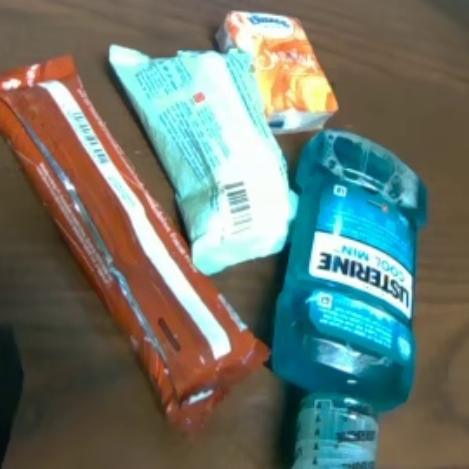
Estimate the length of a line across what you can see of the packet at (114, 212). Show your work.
True span ~ 17.5 cm
Edge pixels: (27, 67), (224, 396)
Span in pixels = sqrt((224 - 27)**2 + (396 - 67)**2) = 383 px
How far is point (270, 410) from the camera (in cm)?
24.0
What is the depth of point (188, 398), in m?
0.223
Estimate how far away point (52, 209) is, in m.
0.240
